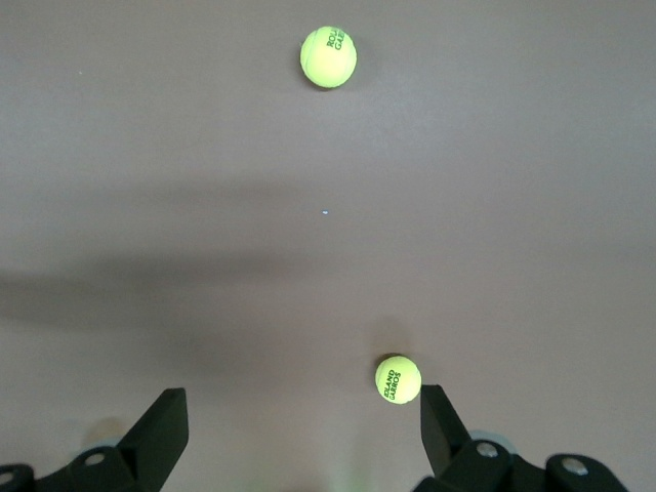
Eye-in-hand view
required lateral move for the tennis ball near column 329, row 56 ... right
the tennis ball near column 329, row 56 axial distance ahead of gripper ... 327 millimetres
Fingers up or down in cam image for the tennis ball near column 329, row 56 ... up
